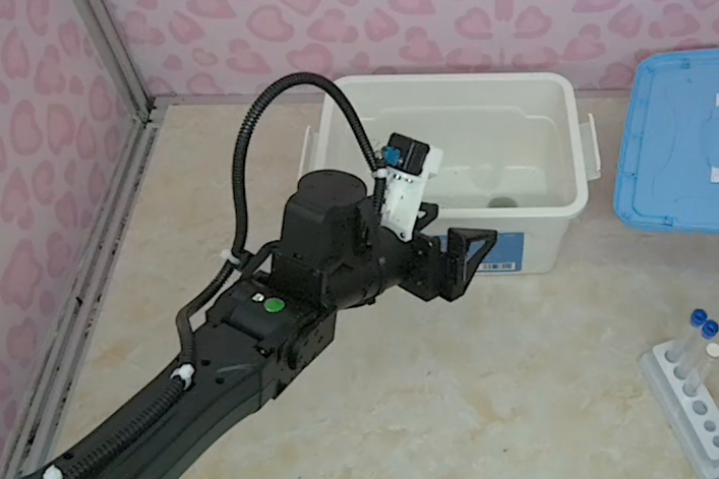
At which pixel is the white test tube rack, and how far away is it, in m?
(714, 451), 0.827 m
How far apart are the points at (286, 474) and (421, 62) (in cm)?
63.4
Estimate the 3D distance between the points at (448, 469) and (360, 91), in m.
0.48
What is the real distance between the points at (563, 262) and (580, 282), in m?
0.03
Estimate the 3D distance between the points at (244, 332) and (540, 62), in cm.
77.3
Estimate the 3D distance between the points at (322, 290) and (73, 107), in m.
0.68
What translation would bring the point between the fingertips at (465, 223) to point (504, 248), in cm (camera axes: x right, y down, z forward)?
4.9, 4.4, 16.0
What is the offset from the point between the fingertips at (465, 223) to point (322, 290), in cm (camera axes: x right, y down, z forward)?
-11.4, 3.9, -17.8
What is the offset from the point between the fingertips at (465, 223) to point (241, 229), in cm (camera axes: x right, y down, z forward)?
-18.6, -0.7, -15.2
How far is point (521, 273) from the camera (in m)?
1.01
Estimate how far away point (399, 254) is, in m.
0.69
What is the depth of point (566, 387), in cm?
92.3
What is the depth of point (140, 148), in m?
1.20
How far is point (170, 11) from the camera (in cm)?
113.5
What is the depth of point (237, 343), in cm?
55.2
